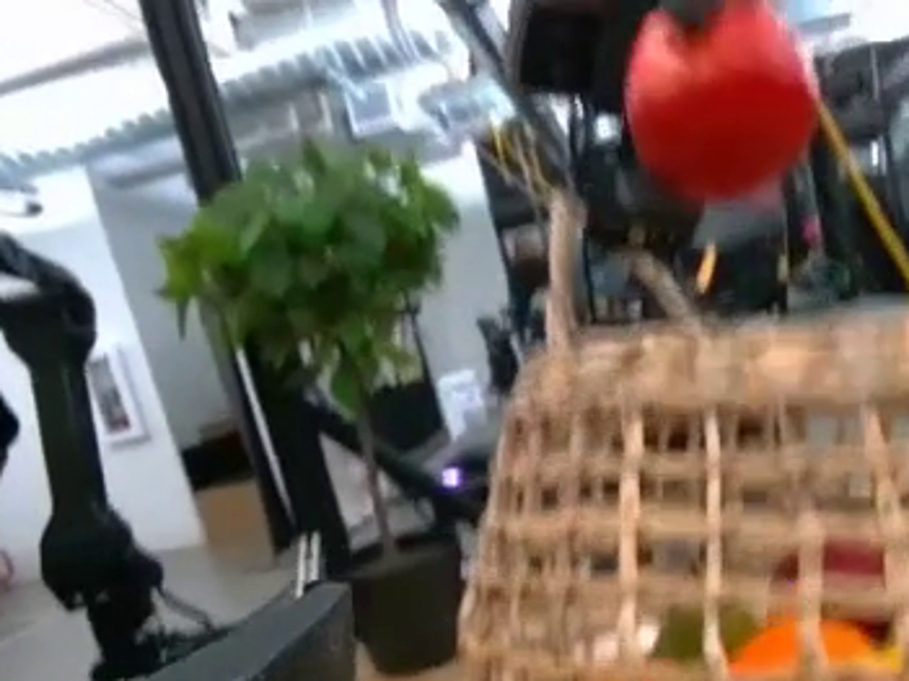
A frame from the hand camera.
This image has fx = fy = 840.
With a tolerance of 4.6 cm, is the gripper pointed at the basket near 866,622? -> Nope
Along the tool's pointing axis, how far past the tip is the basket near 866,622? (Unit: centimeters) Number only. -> 10.8
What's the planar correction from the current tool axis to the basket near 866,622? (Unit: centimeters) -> right 7.0, down 6.6
